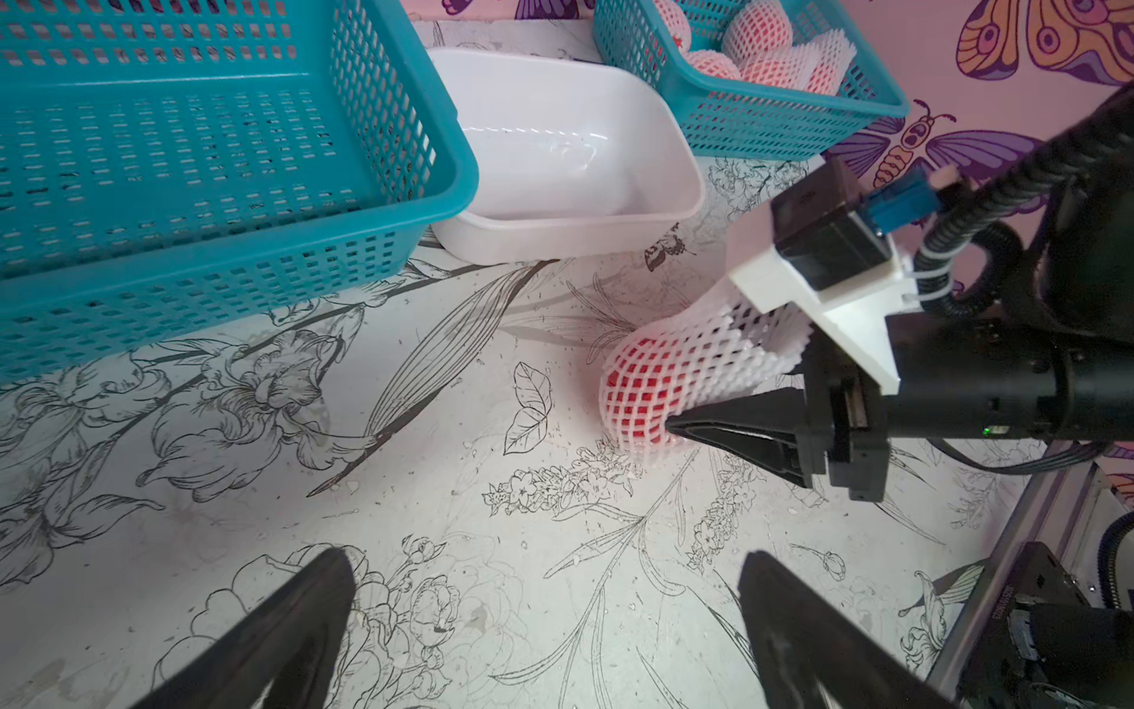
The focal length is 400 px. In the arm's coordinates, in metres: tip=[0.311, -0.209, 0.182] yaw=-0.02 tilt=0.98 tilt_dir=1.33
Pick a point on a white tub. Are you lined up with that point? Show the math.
White tub: at (585, 158)
Where the gripper would land if lowered vertically: (460, 568)
Error right in the image ≈ 0.089 m
Error up in the image ≈ 0.346 m
Image right, in the arm's axes = (cos(yaw), sin(yaw)) = (cos(-0.02), sin(-0.02)) = (1.000, -0.020)
Image up, in the arm's axes = (-sin(yaw), cos(yaw)) = (0.020, 1.000)
Move = error right * image right + error up * image up = 0.089 * (1.000, -0.020) + 0.346 * (0.020, 1.000) = (0.096, 0.344) m
New position = tip + move = (0.311, -0.209) + (0.096, 0.344) = (0.407, 0.135) m
Length of the move = sqrt(0.096^2 + 0.344^2) = 0.357 m
Lined up (within 0.02 m)? 0.357 >= 0.02, so no
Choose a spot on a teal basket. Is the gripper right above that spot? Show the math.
Teal basket: at (238, 156)
Where the gripper would land if lowered vertically: (460, 568)
Error right in the image ≈ -0.187 m
Error up in the image ≈ 0.251 m
Image right, in the arm's axes = (cos(yaw), sin(yaw)) = (cos(-0.02), sin(-0.02)) = (1.000, -0.020)
Image up, in the arm's axes = (-sin(yaw), cos(yaw)) = (0.020, 1.000)
Move = error right * image right + error up * image up = -0.187 * (1.000, -0.020) + 0.251 * (0.020, 1.000) = (-0.182, 0.255) m
New position = tip + move = (0.311, -0.209) + (-0.182, 0.255) = (0.129, 0.046) m
Length of the move = sqrt((-0.182)^2 + 0.255^2) = 0.313 m
Lined up (within 0.02 m)? 0.313 >= 0.02, so no
